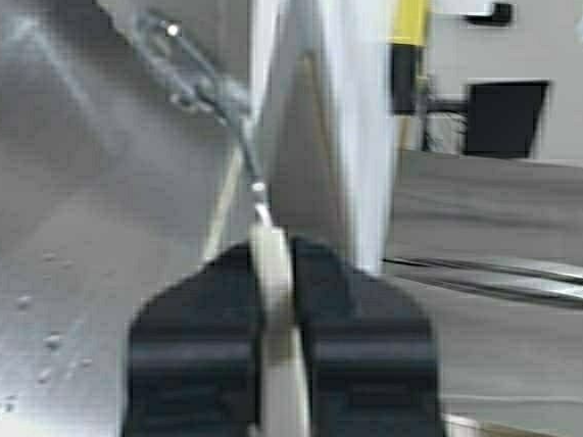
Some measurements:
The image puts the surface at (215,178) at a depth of 0.384 meters.
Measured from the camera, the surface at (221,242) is 0.363 meters away.
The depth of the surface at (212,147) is 0.394 meters.
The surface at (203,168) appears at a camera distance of 0.388 meters.
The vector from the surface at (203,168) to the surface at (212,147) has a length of 0.015 meters.
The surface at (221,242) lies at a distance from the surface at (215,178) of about 0.041 meters.
